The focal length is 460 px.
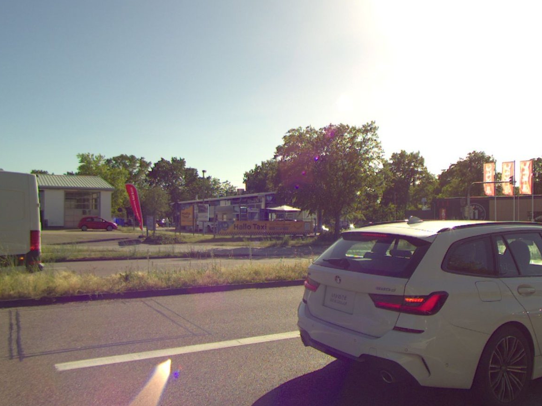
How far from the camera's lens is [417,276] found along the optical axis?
3381 millimetres

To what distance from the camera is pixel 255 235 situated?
113 feet

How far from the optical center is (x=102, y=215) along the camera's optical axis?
54.8 meters

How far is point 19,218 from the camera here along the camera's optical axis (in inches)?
395

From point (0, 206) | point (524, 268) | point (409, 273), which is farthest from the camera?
point (0, 206)

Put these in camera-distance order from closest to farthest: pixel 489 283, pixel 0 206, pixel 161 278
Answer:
pixel 489 283 → pixel 161 278 → pixel 0 206

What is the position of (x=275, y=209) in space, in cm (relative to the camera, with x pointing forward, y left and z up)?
(4539, -44, -56)

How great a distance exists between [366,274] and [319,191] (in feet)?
93.3

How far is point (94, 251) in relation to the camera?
20.5 m

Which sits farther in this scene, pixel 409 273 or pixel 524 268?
pixel 524 268

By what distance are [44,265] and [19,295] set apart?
2.87 meters

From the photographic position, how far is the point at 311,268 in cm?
411

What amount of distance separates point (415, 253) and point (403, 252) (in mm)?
90

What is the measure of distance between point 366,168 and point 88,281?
26.9 metres

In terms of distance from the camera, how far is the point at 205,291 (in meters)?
8.93

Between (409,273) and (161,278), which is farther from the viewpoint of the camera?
(161,278)

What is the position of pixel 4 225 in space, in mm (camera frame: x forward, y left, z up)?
(9871, 5691, -458)

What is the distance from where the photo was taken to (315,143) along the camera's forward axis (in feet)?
99.5

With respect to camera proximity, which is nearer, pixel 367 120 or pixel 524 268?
pixel 524 268

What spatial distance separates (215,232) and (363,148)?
12531 millimetres

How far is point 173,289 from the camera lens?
28.5 feet

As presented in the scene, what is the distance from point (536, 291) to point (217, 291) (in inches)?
238

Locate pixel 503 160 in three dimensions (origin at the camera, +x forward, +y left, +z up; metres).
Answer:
(56.81, -28.78, 5.06)
